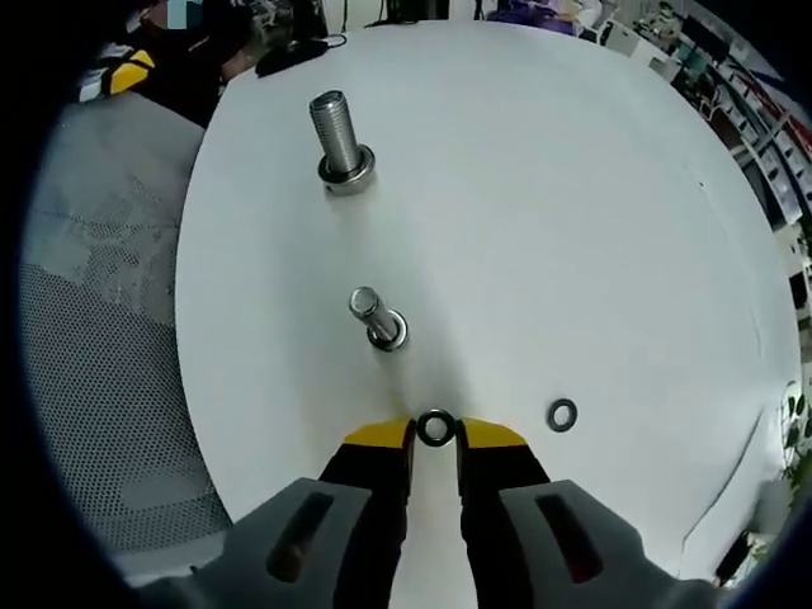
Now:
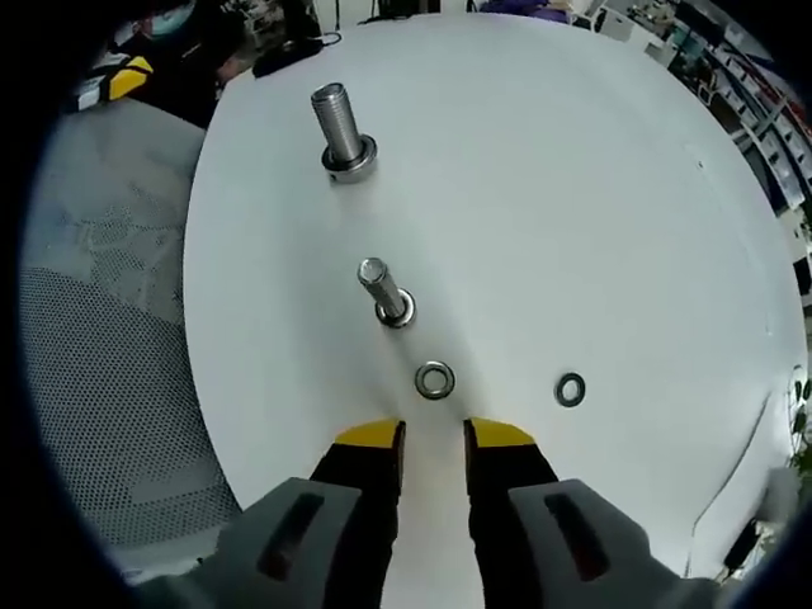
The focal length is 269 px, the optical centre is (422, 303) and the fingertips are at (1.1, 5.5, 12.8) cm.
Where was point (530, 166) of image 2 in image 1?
[532, 185]
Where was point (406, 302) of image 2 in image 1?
[399, 325]
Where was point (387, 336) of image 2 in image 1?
[379, 359]
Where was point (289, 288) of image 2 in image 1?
[280, 301]
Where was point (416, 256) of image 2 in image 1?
[411, 276]
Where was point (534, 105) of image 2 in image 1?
[538, 122]
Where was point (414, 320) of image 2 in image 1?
[407, 341]
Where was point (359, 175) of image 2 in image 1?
[356, 187]
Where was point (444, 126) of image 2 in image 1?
[445, 138]
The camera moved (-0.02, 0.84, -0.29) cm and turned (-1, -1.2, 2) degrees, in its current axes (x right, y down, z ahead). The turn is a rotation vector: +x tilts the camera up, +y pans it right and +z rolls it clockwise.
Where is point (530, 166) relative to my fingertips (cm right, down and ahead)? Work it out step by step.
Match in image 1: (532, 185)
Lens distortion: too large to triangulate
Depth ≈ 16.5 cm
Right of the camera ≈ 7.9 cm
Down from the camera ≈ -9.9 cm
Offset = (right, down, depth) - fingertips = (7.9, -9.9, 16.5) - (1.1, 5.5, 12.8) = (6.8, -15.4, 3.7) cm
Between the fingers? no
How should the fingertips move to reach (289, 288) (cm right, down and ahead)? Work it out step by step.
Match in image 1: (280, 301)
Lens distortion: too large to triangulate
Depth ≈ 14.6 cm
Right of the camera ≈ -7.9 cm
Down from the camera ≈ -0.9 cm
Offset = (right, down, depth) - fingertips = (-7.9, -0.9, 14.6) - (1.1, 5.5, 12.8) = (-9.0, -6.4, 1.8) cm
Between the fingers? no
